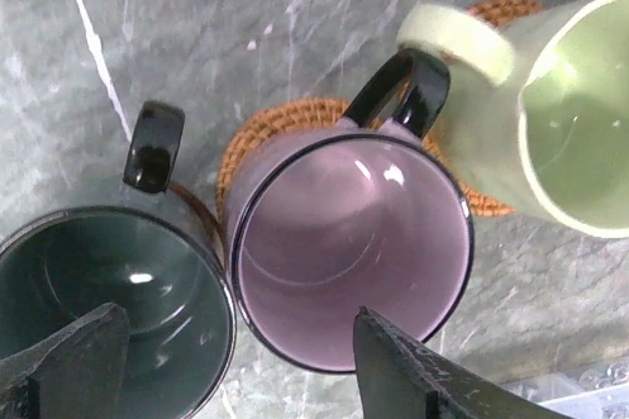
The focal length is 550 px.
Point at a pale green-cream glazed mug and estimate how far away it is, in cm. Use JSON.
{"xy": [599, 104], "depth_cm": 25.6}
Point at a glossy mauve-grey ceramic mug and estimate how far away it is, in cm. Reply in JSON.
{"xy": [349, 237], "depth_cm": 27.7}
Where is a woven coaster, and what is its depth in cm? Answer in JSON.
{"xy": [304, 114], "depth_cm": 26.7}
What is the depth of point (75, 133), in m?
0.259
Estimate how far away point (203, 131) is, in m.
0.267
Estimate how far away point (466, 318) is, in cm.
31.4
